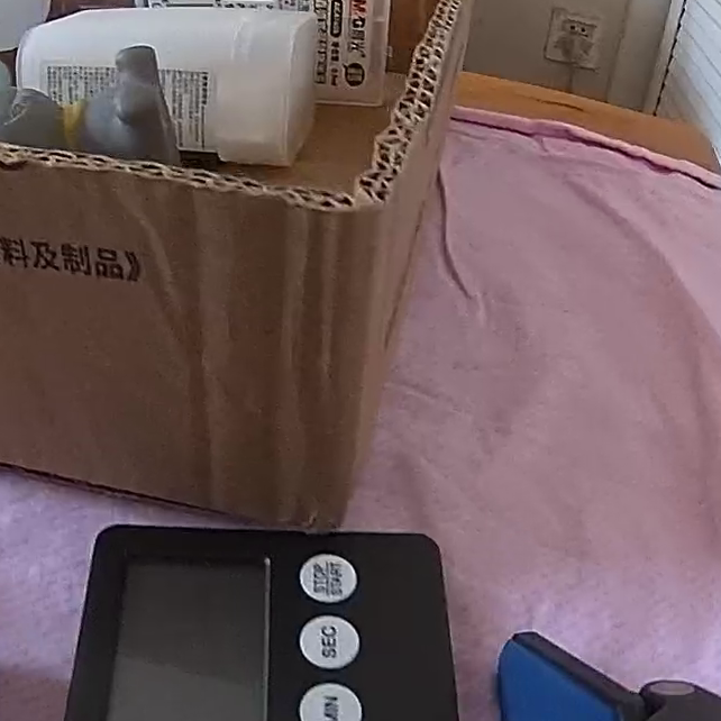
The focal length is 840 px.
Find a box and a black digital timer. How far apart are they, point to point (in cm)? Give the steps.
Box: at (131, 327), depth ~ 13.8 cm
Black digital timer: at (230, 656), depth ~ 14.7 cm
Offset across the image ~ 6.0 cm
Depth offset = 14.7 - 13.8 = 0.9 cm
Straight-line distance = sqrt(offset across the image**2 + depth offset**2) = sqrt(6.0**2 + 0.9**2) = 6.1 cm
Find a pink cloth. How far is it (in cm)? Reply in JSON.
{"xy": [605, 423], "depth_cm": 19.8}
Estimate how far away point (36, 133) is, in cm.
18.9
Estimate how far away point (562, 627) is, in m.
0.16
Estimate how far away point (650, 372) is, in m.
0.21
